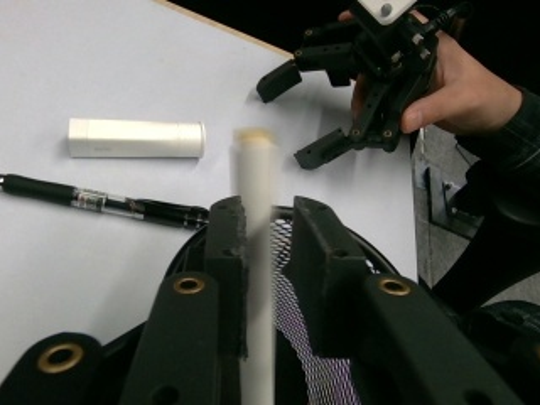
Operator: I want to know how far the spot at pixel <341, 301> is from the camera.
Options: 304 mm | 604 mm | 77 mm | 153 mm
Robot: 77 mm
Operator: What's the depth to the spot at pixel <9, 32>?
Options: 77 mm | 148 mm | 283 mm
Robot: 283 mm
Operator: Please identify which of the spot at pixel <417, 191> and the spot at pixel <71, 59> is nearest the camera.
Options: the spot at pixel <417, 191> | the spot at pixel <71, 59>
Robot: the spot at pixel <71, 59>
